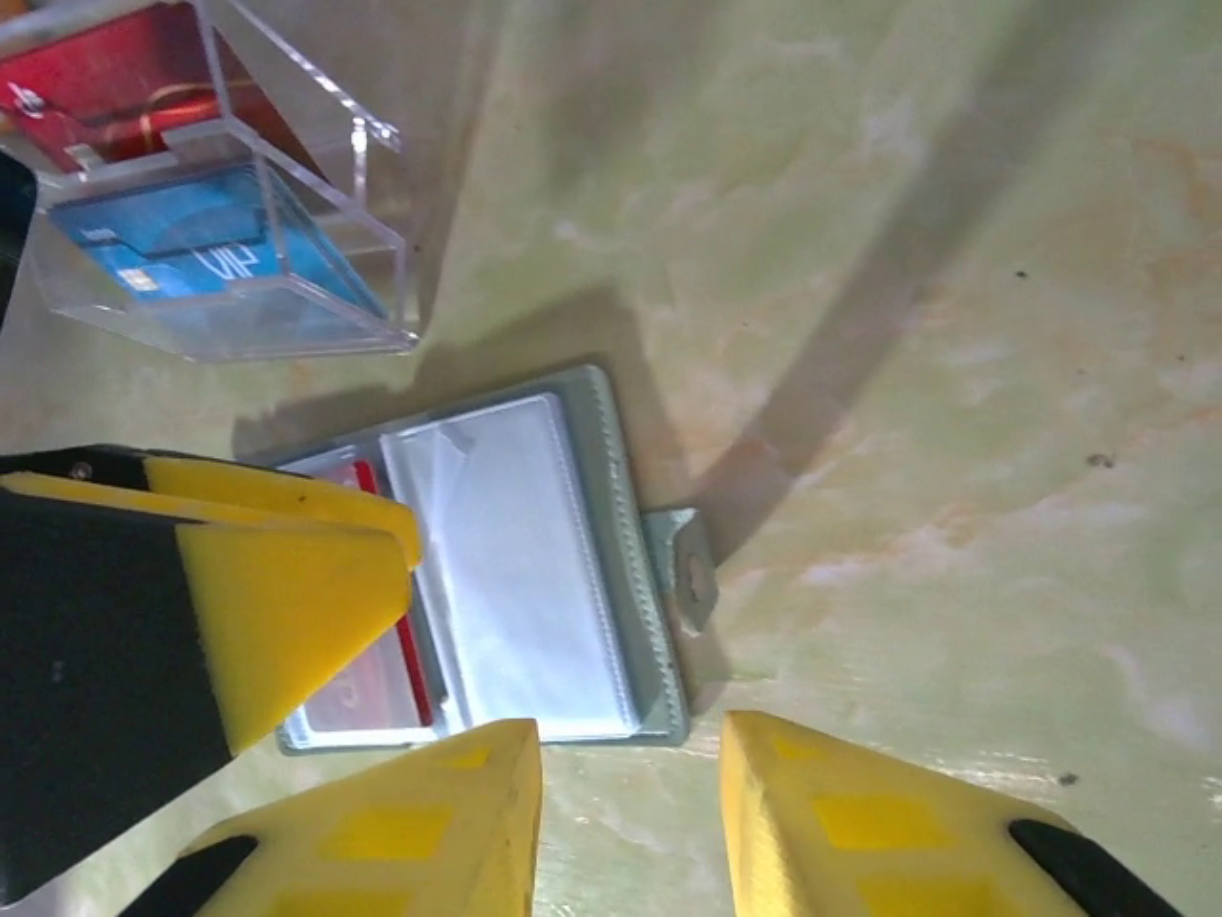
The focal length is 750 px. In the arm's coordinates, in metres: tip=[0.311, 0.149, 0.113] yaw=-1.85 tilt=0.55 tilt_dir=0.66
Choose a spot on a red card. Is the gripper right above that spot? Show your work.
Red card: at (96, 94)
Spot straight below the gripper: (808, 561)
Offset right in the picture ≈ -0.166 m
Offset up in the picture ≈ 0.121 m
Picture right, in the arm's axes = (cos(yaw), sin(yaw)) = (cos(-1.85), sin(-1.85)) = (-0.276, -0.961)
Picture up, in the arm's axes = (-sin(yaw), cos(yaw)) = (0.961, -0.276)
Move = offset right × picture right + offset up × picture up = -0.166 × (-0.276, -0.961) + 0.121 × (0.961, -0.276) = (0.162, 0.126) m
Goal = tip + move = (0.311, 0.149) + (0.162, 0.126) = (0.473, 0.275) m
Length of the move = √(0.162² + 0.126²) = 0.205 m
Lined up (within 0.02 m)? 0.205 ≥ 0.02, so no
